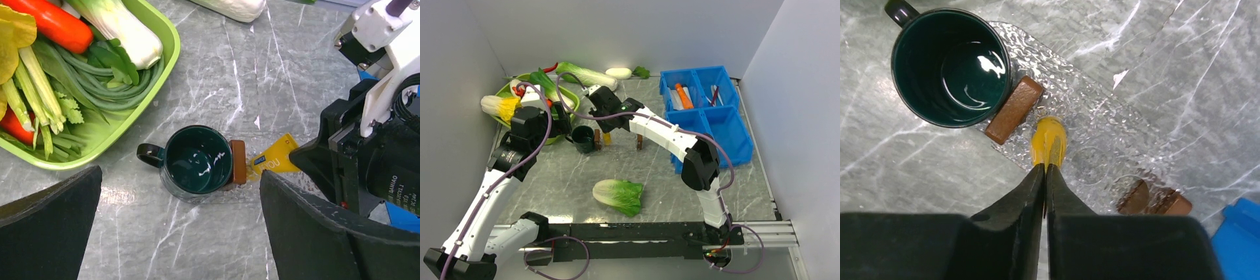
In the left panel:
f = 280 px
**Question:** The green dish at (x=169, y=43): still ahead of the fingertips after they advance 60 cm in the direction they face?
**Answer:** No.

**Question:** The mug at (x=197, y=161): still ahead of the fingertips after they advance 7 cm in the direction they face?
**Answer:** Yes.

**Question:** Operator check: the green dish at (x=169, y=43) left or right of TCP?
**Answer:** Left.

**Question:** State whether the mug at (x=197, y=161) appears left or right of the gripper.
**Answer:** Right.

